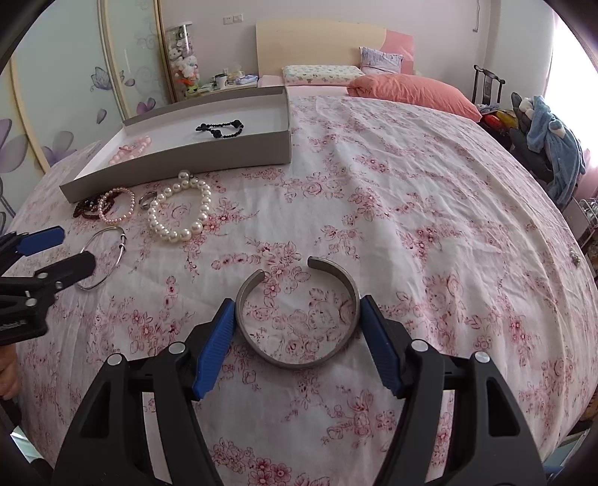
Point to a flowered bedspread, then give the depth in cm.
column 411, row 224, 16.2 cm
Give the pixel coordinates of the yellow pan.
I can't answer that: there isn't a yellow pan in the photo.
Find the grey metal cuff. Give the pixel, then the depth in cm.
column 299, row 318, 12.1 cm
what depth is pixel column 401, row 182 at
Roughly 19.5 cm
